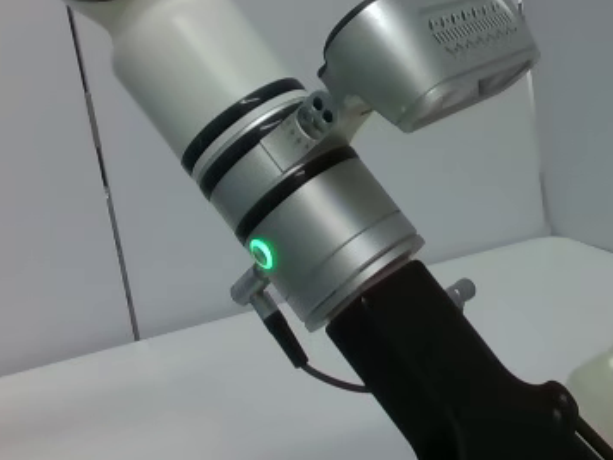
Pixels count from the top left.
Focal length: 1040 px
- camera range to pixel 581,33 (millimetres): 882
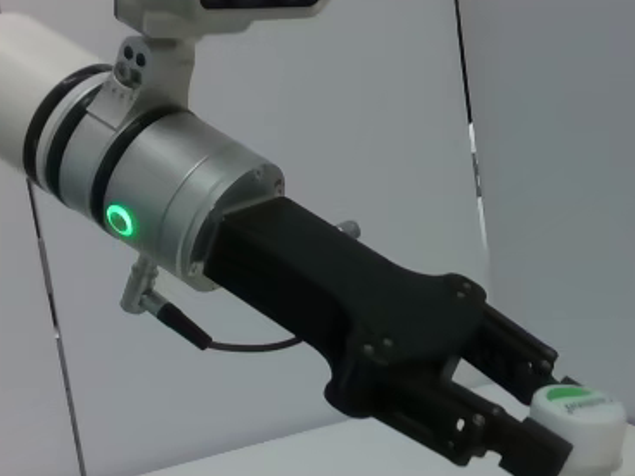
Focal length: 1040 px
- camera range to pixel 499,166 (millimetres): 964
